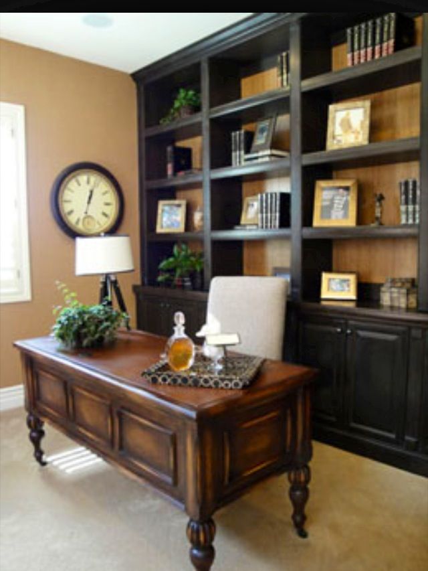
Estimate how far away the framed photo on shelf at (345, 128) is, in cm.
292.0
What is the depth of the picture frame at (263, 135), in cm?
343.4
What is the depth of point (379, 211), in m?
2.910
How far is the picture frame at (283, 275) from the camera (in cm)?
357.6
